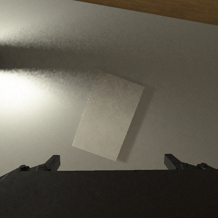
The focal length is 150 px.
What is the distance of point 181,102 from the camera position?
0.46 m

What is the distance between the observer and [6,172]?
48.6 cm

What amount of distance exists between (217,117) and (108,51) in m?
0.38

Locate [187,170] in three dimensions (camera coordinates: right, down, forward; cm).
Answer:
(4.5, 3.5, 8.9)

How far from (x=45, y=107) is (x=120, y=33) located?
0.31 metres

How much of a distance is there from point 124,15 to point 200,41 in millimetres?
228

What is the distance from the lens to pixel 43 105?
462mm

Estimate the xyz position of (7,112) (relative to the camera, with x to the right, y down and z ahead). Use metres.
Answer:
(-0.309, 0.012, 0.465)

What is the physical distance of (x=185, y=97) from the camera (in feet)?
1.51

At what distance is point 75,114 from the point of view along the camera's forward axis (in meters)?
0.47

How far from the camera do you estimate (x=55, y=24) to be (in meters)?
0.44

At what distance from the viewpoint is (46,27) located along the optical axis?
437 millimetres

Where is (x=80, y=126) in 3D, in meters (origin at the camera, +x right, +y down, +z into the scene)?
(-0.082, 0.049, 0.444)

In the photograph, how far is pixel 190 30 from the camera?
439 millimetres

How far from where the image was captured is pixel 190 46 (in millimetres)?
444
